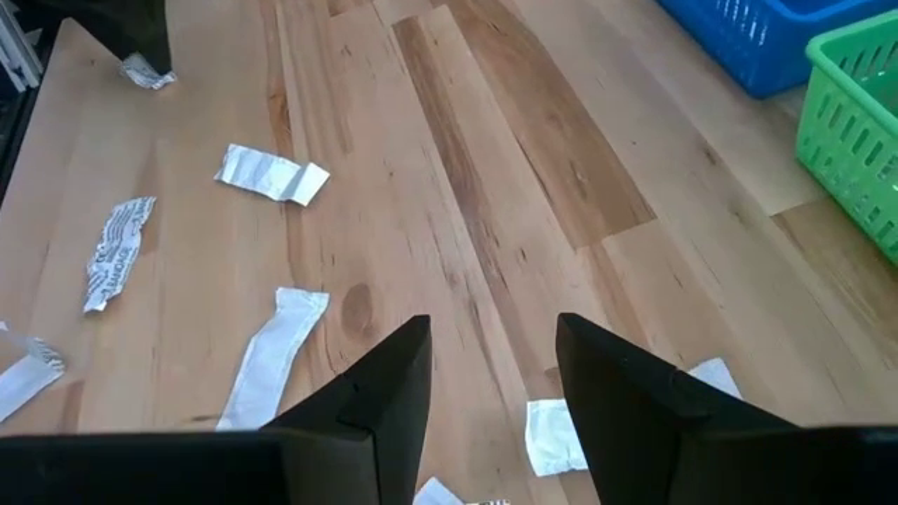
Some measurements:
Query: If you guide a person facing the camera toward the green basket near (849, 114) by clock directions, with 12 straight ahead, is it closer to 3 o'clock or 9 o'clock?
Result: 9 o'clock
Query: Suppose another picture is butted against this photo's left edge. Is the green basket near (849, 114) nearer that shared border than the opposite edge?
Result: no
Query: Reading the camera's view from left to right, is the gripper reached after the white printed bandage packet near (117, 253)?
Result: yes
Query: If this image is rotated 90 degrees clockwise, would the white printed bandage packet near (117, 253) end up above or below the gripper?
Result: above
